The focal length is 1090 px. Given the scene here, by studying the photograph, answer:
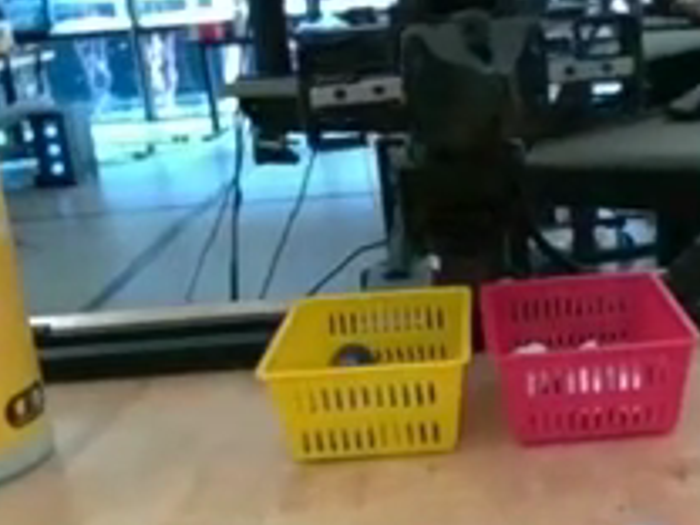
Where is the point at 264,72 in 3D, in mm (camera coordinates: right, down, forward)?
(-97, -226, 1376)

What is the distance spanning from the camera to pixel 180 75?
5.19 meters

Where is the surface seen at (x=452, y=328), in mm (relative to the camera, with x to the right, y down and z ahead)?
(68, 43, 702)

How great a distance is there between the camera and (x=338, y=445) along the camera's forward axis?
0.59 meters

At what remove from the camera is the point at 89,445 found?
66.8cm

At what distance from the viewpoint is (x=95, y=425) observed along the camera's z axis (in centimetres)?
70.0

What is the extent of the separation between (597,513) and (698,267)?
0.29 metres

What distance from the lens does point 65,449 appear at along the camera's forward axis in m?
0.67

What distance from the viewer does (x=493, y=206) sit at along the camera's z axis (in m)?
0.74

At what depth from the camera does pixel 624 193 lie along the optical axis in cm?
108.8

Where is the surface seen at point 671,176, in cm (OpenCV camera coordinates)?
(32.0, -8.4, 106.3)

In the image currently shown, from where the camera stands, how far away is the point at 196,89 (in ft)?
17.00

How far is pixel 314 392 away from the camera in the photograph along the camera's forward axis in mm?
584
